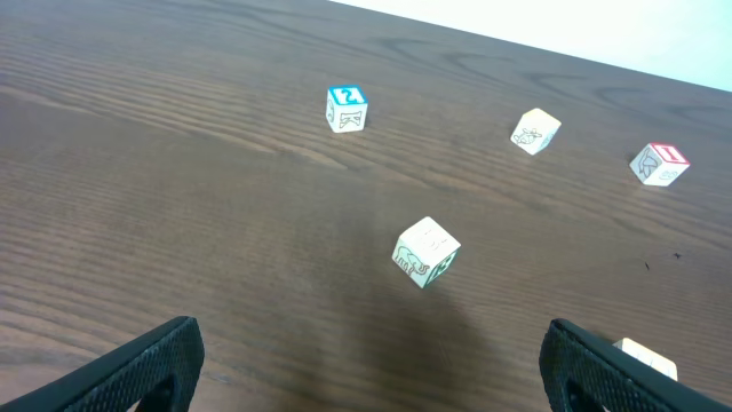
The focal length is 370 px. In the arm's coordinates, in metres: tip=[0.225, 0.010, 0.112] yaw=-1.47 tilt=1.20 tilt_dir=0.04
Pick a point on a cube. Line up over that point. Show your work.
Cube: at (426, 251)
Spot straight below the gripper: below the picture
Gap right in the picture ≈ 0.052 m
Gap up in the picture ≈ 0.098 m
Picture right, in the arm's axes = (cos(yaw), sin(yaw)) = (cos(-1.47), sin(-1.47)) = (0.101, -0.995)
Picture up, in the arm's axes = (-sin(yaw), cos(yaw)) = (0.995, 0.101)
Move = gap right × picture right + gap up × picture up = 0.052 × (0.101, -0.995) + 0.098 × (0.995, 0.101) = (0.103, -0.042) m
New position = tip + move = (0.225, 0.010) + (0.103, -0.042) = (0.328, -0.032) m
Distance to move = √(0.103² + (-0.042)²) = 0.111 m
Lined up before the move (within 0.02 m)? 0.111 ≥ 0.02, so no
